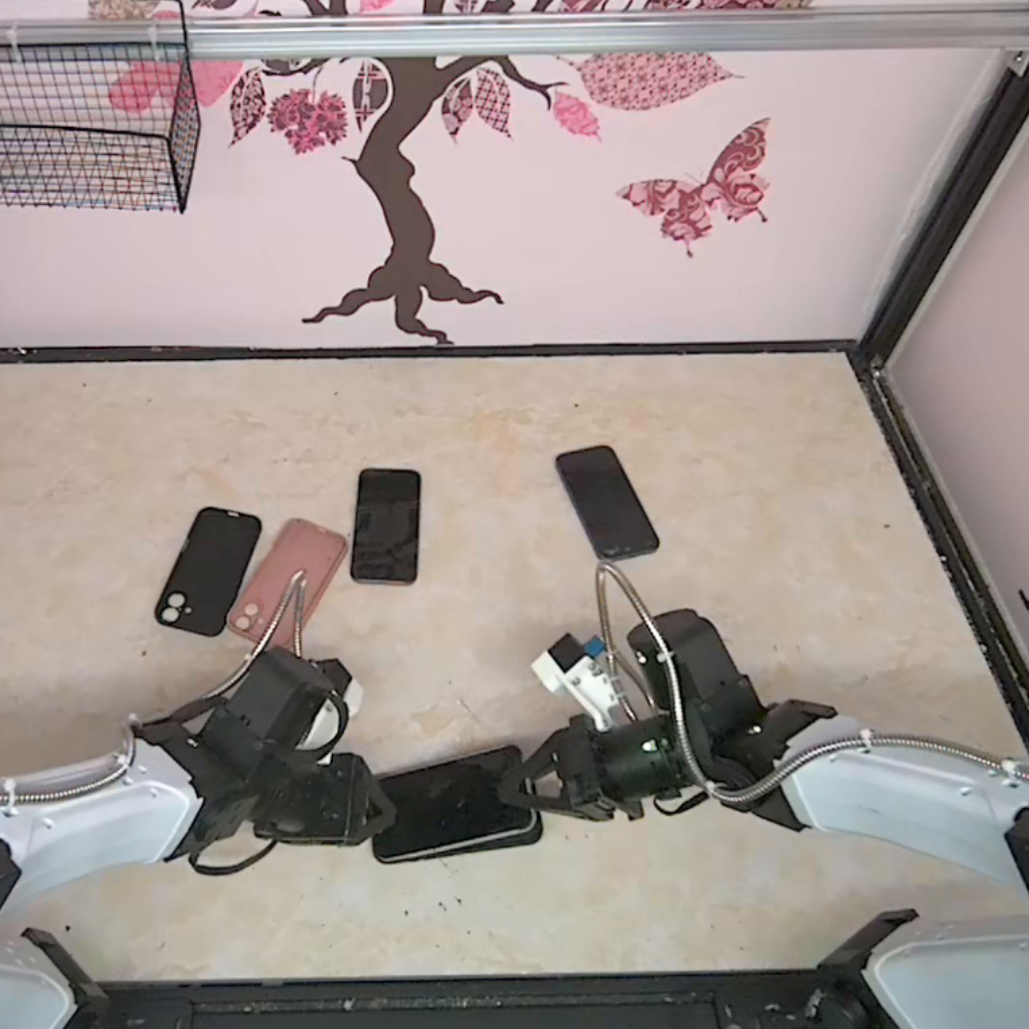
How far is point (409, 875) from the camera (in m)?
0.838
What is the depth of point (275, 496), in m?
1.095
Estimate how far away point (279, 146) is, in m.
1.063
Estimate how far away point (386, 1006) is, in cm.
78.1
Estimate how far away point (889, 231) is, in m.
1.177
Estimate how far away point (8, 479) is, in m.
1.111
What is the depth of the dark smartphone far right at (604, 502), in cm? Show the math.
Actual span ≈ 14.5 cm
Edges: (576, 446), (632, 557)
Apparent span = √((632 - 576)² + (557 - 446)²) = 124 px
Focal length ≈ 980 px
Depth = focal length × actual span / apparent span = 980 × 14.5 / 124 = 114.6 cm
